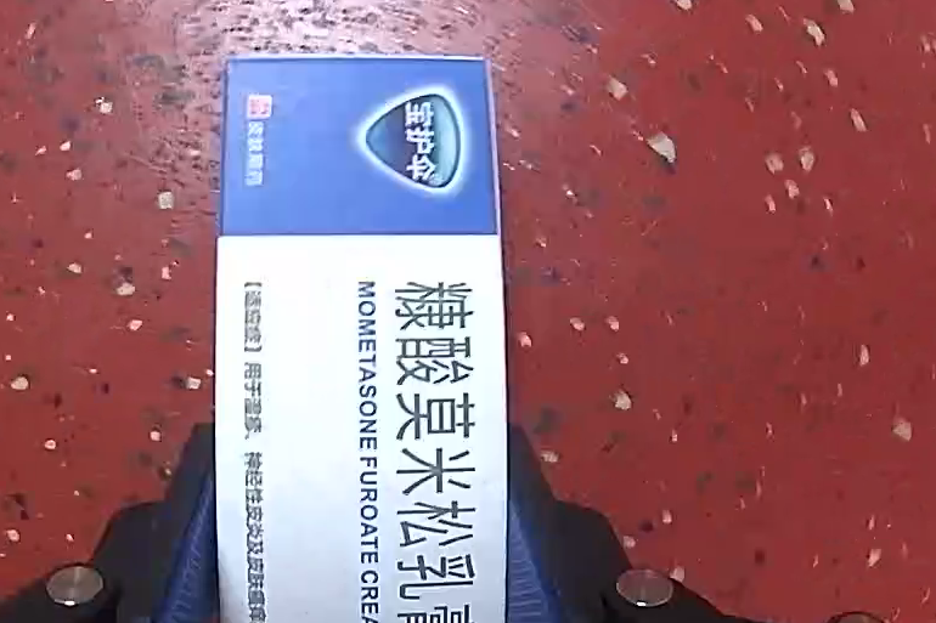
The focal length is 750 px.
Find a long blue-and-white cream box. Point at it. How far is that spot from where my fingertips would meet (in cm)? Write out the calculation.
Where the fingertips would meet: at (361, 427), depth ≈ 13.1 cm
Long blue-and-white cream box: at (361, 383), depth ≈ 10.2 cm
Forward = object depth − fingertip depth = 10.2 − 13.1 = -2.9 cm
Right of the fingertips ≈ 0.0 cm
Down from the fingertips ≈ -1.4 cm
Total distance = √(forward² + right² + down²) = √((-2.9)² + 0.0² + (-1.4)²) = 3.2 cm
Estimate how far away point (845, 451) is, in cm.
12.5
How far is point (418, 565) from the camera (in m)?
0.097
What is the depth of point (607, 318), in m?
0.135
